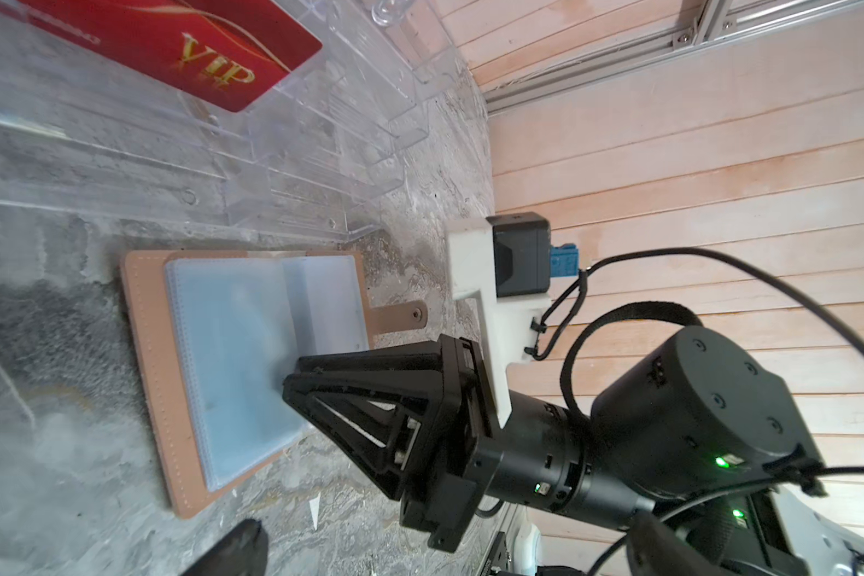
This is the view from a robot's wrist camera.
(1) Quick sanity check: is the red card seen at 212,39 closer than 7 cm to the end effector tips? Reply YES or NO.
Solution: NO
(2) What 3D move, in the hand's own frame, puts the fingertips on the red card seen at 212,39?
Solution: left: 7.9 cm, then up: 11.2 cm, then forward: 8.9 cm
